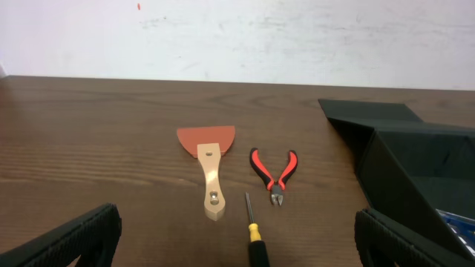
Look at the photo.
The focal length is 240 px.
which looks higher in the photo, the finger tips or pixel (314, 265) The finger tips are higher in the photo.
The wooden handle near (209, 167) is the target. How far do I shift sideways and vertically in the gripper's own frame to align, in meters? Move 0.041 meters left and 0.117 meters down.
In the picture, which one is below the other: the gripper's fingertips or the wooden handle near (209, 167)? In the picture, the gripper's fingertips are below the wooden handle near (209, 167).
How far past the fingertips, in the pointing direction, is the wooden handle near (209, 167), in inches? Estimated 8.3 inches.
